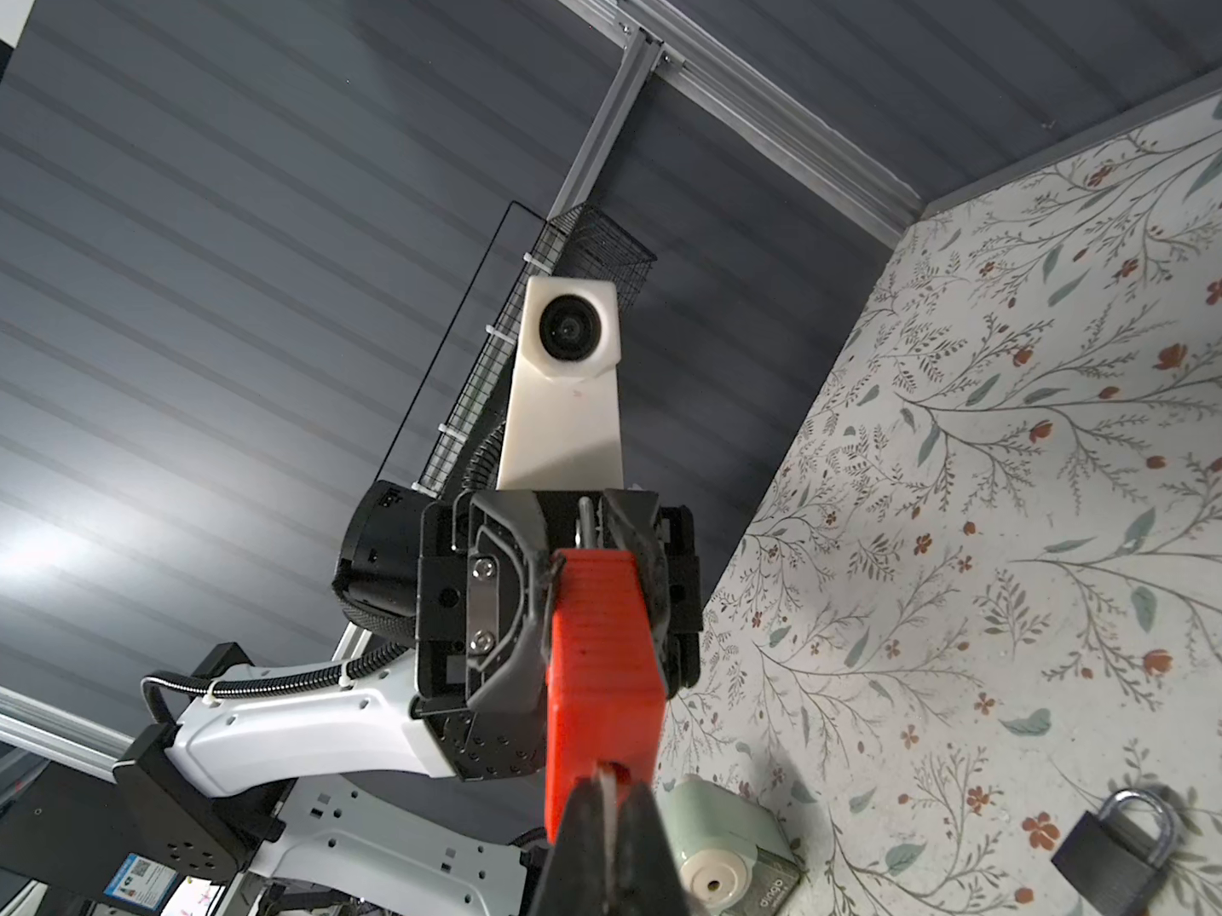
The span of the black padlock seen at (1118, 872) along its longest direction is 5.1 centimetres.
